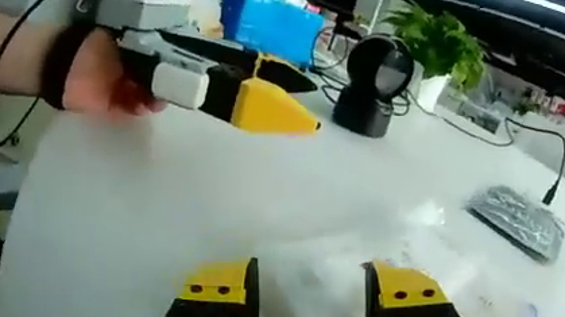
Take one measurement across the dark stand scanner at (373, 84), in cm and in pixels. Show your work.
Physical span ≈ 7.8 cm
Edges: (346, 72), (397, 95)
Span in pixels = sqrt((397 - 346)^2 + (95 - 72)^2) = 56 px
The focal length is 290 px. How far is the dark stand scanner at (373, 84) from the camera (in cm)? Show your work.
Distance = focal length * physical span / span in pixels = 290 * 7.8 / 56 = 40.4 cm
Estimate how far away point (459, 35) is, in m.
0.728
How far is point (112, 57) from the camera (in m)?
0.158
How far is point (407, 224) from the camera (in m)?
0.210
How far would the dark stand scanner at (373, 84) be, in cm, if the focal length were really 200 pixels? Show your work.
Distance = focal length * physical span / span in pixels = 200 * 7.8 / 56 = 27.9 cm
